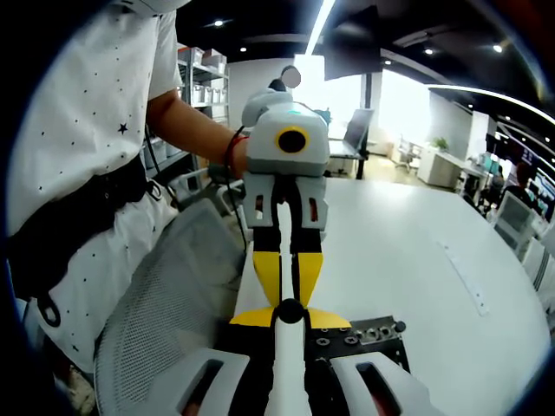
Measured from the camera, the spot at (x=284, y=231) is 48.9 centimeters away.
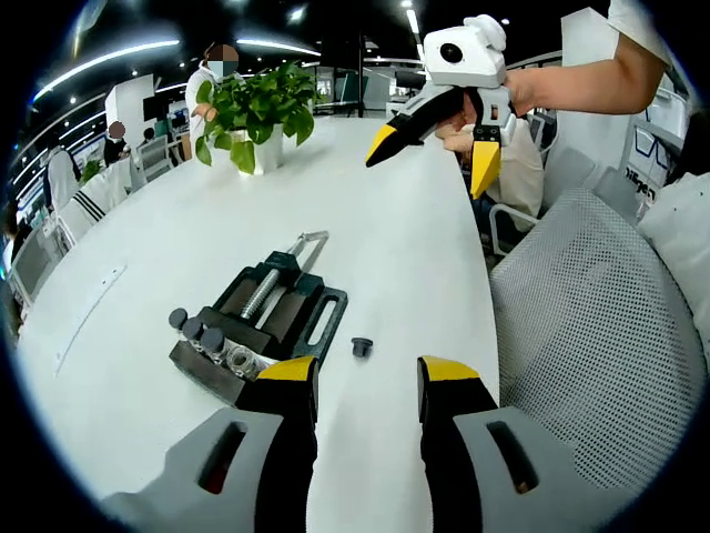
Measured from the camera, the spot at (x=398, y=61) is 401.3 centimeters away.
